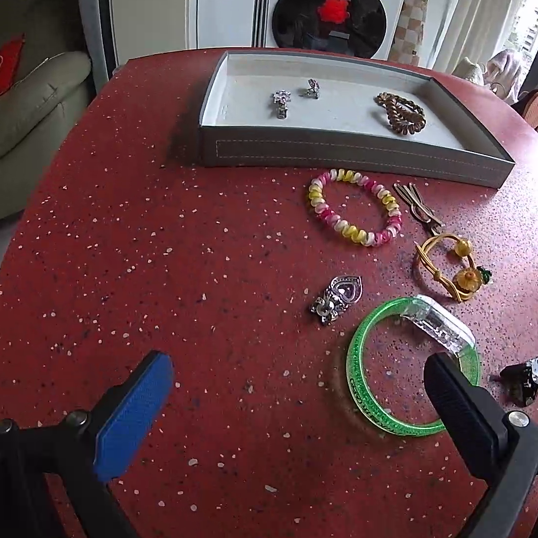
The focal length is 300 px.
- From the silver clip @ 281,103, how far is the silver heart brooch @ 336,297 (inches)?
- Approx. 8 inches.
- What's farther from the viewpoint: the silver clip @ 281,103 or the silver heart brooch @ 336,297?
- The silver clip.
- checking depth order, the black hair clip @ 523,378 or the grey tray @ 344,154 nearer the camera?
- The black hair clip.
